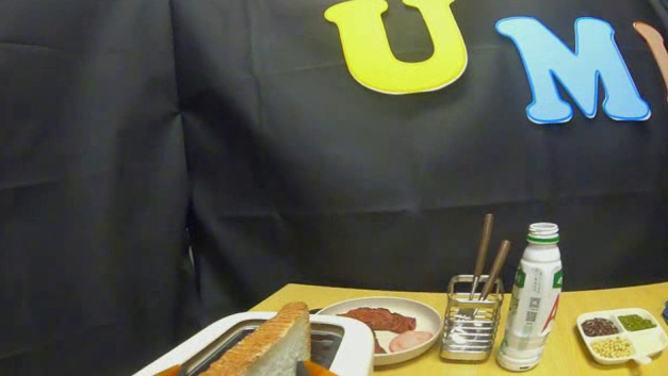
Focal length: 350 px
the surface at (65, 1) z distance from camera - 55.0 centimetres.
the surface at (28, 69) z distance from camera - 48.0 centimetres.
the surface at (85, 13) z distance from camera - 60.7 centimetres.
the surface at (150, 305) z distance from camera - 71.0 centimetres.
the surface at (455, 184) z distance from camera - 70.8 centimetres.
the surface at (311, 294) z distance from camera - 71.7 centimetres.
